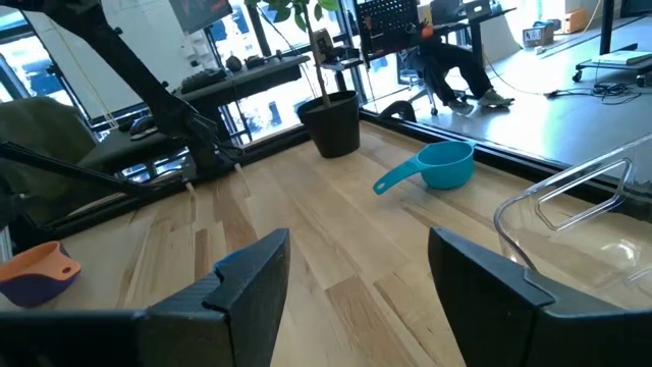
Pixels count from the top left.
[request] Compared with panning left, does panning the camera right carry more or less chance of the basket near (581, 240) blocking the middle of the view? Answer in JSON.
[reply] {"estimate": "more"}
[request] Would shifting the gripper to the right, as the camera sees it, shrink its sideways misalignment with the teal handle? Answer in JSON.
[reply] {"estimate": "yes"}
[request] Suppose the teal handle stays put and the gripper edges left from the camera's view. Does the gap between them shrink? Answer in JSON.
[reply] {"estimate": "no"}
